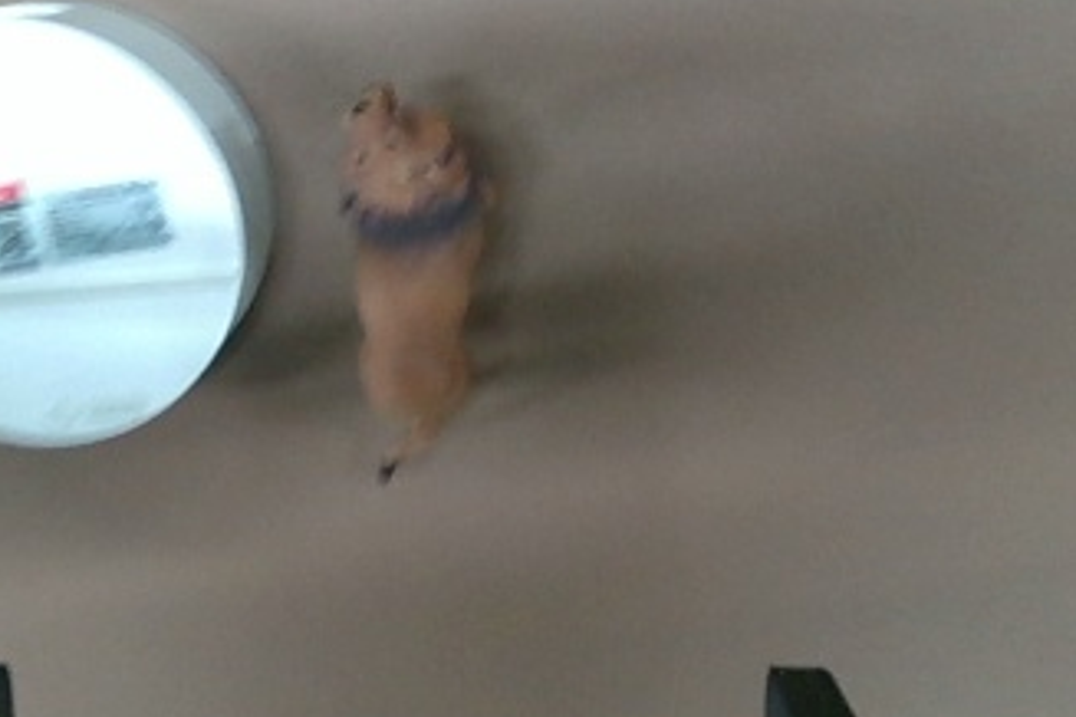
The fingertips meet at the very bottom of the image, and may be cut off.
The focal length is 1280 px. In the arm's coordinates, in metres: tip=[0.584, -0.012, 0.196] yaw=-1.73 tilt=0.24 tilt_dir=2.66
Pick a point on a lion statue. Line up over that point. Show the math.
Lion statue: at (412, 277)
Going straight down, the gripper lands at: (493, 210)
Gap right in the picture ≈ -0.015 m
Gap up in the picture ≈ 0.002 m
Picture right, in the arm's axes = (cos(yaw), sin(yaw)) = (cos(-1.73), sin(-1.73)) = (-0.159, -0.987)
Picture up, in the arm's axes = (-sin(yaw), cos(yaw)) = (0.987, -0.159)
Move = gap right × picture right + gap up × picture up = -0.015 × (-0.159, -0.987) + 0.002 × (0.987, -0.159) = (0.004, 0.014) m
Goal = tip + move = (0.584, -0.012) + (0.004, 0.014) = (0.588, 0.002) m
Distance to move = √(0.004² + 0.014²) = 0.015 m
Lined up before moving (within 0.02 m)? 0.015 < 0.02, so yes
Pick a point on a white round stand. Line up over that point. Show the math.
White round stand: at (34, 225)
Going straight down, the gripper lands at: (493, 210)
Gap right in the picture ≈ -0.122 m
Gap up in the picture ≈ 0.004 m
Picture right, in the arm's axes = (cos(yaw), sin(yaw)) = (cos(-1.73), sin(-1.73)) = (-0.159, -0.987)
Picture up, in the arm's axes = (-sin(yaw), cos(yaw)) = (0.987, -0.159)
Move = gap right × picture right + gap up × picture up = -0.122 × (-0.159, -0.987) + 0.004 × (0.987, -0.159) = (0.023, 0.120) m
Goal = tip + move = (0.584, -0.012) + (0.023, 0.120) = (0.607, 0.108) m
Distance to move = √(0.023² + 0.120²) = 0.122 m
Lined up before moving (within 0.02 m)? 0.122 ≥ 0.02, so no
